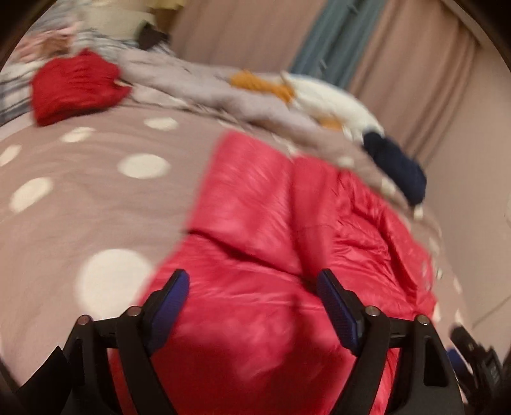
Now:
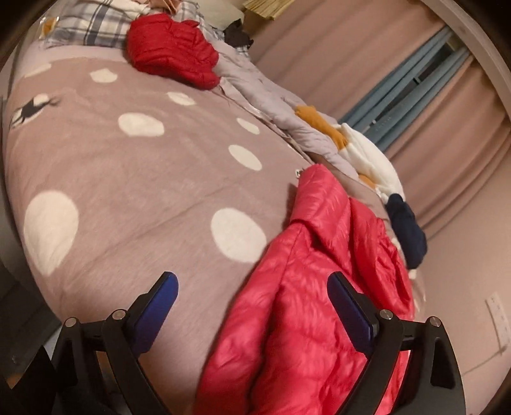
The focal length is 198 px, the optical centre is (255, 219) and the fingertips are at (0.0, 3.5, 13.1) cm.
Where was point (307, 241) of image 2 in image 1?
[214, 255]
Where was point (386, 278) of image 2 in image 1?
[370, 264]
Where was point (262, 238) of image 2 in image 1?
[143, 274]
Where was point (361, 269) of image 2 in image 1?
[312, 267]
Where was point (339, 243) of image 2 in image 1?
[270, 239]
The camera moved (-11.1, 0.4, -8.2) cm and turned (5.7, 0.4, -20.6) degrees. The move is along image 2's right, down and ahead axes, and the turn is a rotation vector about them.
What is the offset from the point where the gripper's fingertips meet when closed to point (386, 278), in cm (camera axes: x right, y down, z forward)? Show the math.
Match in image 1: (370, 264)
Lens distortion: too large to triangulate
Estimated depth ~ 23.3 cm
Right of the camera ~ 19.3 cm
Down from the camera ~ 8.7 cm
From the fingertips = (right, down, depth) - fingertips = (19.3, 8.7, 23.3) - (0.0, 3.5, 13.1) = (19.3, 5.2, 10.2) cm
Would the fingertips close on that exact spot? no
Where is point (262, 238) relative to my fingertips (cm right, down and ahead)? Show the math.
Match in image 1: (143, 274)
Lens distortion: too large to triangulate
Estimated depth ~ 22.5 cm
Right of the camera = (x - centre x) * depth / focal length = (262 - 255) * 22.5 / 198 = 0.8 cm
Down from the camera = (y - centre y) * depth / focal length = (238 - 219) * 22.5 / 198 = 2.2 cm
From the fingertips = (right, down, depth) - fingertips = (0.8, 2.2, 22.5) - (0.0, 3.5, 13.1) = (0.8, -1.3, 9.4) cm
Would the fingertips close on that exact spot? no
